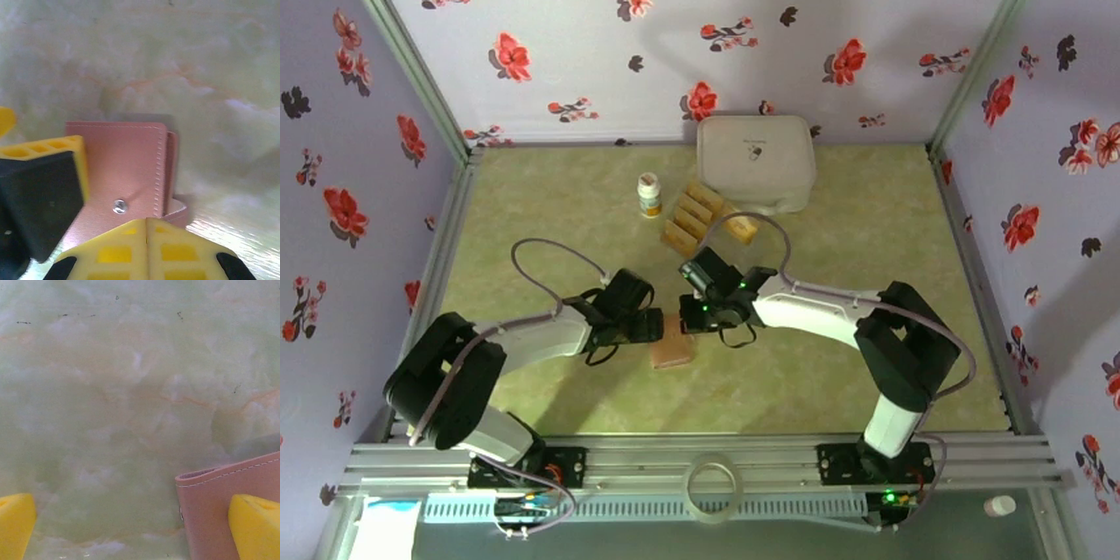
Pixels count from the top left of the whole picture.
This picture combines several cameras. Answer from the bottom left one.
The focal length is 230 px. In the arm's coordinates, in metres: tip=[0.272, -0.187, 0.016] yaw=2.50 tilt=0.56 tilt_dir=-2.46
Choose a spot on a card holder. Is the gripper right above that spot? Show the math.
Card holder: at (207, 512)
Spot straight below the gripper: (129, 488)
Error right in the image ≈ 0.033 m
Error up in the image ≈ -0.009 m
Image right, in the arm's axes = (cos(yaw), sin(yaw)) = (cos(2.50), sin(2.50)) = (-0.801, 0.598)
Image up, in the arm's axes = (-sin(yaw), cos(yaw)) = (-0.598, -0.801)
Move = error right × image right + error up × image up = 0.033 × (-0.801, 0.598) + (-0.009) × (-0.598, -0.801) = (-0.021, 0.027) m
Goal = tip + move = (0.272, -0.187) + (-0.021, 0.027) = (0.251, -0.160) m
Length of the move = √((-0.021)² + 0.027²) = 0.034 m
Lined up (within 0.02 m)? 0.034 ≥ 0.02, so no
